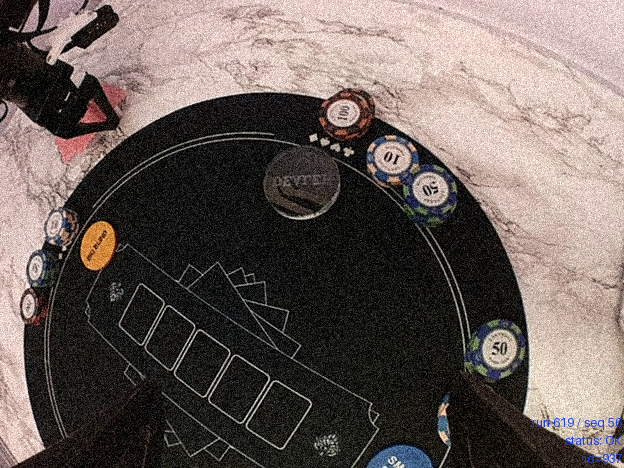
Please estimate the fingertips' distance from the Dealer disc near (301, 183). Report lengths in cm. 18.6 centimetres
